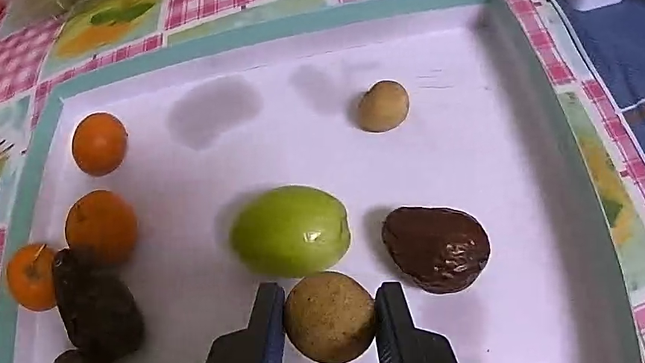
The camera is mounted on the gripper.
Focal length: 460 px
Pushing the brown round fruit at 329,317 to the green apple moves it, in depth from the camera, farther
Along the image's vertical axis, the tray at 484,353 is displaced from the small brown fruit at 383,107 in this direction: down.
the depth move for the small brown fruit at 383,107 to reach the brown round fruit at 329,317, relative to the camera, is closer
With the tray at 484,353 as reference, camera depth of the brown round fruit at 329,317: closer.
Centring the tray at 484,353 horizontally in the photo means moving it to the left.
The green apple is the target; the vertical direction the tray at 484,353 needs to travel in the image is up.
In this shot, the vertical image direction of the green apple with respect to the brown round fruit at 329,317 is up.
